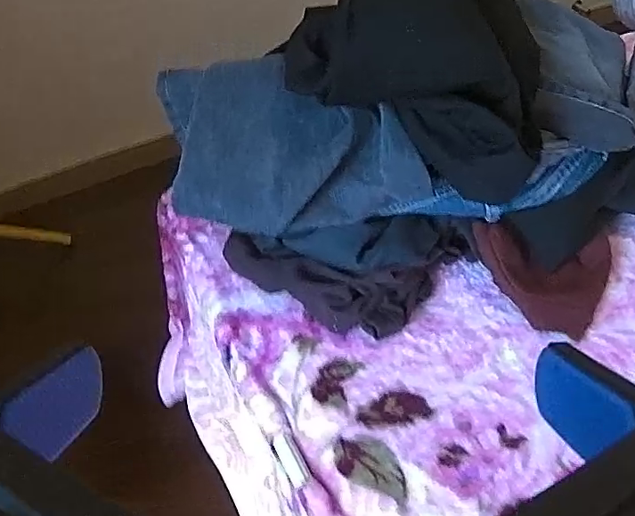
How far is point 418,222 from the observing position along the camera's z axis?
0.633 metres

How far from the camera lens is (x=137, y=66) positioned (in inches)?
60.77

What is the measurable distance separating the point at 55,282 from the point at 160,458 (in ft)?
1.750

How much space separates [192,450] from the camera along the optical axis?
115.3 centimetres

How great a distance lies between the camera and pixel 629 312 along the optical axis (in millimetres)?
643

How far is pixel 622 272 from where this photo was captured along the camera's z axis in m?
0.679

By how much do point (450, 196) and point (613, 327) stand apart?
24.6 centimetres

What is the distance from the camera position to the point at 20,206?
5.312 feet

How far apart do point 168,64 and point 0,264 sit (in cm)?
65.3

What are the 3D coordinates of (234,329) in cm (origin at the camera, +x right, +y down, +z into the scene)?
(-8.2, 7.1, 64.7)

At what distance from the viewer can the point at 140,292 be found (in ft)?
4.646

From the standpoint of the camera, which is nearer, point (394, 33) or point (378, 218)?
point (394, 33)

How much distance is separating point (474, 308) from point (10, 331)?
1.088 meters

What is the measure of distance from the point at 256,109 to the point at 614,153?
0.402 m

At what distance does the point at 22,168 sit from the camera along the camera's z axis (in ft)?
5.190

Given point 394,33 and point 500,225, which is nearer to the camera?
point 394,33

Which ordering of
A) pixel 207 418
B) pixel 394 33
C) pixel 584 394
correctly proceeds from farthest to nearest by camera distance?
pixel 207 418 > pixel 394 33 > pixel 584 394

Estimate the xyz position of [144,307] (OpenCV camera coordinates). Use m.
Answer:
(-0.372, 0.109, 1.390)

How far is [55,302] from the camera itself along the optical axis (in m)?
1.400

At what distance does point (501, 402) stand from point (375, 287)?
16.1cm

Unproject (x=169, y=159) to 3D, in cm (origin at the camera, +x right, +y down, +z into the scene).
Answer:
(-40.2, -26.4, 174.4)

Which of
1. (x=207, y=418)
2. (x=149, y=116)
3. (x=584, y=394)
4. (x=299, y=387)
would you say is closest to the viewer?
(x=584, y=394)

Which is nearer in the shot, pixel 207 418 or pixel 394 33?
pixel 394 33
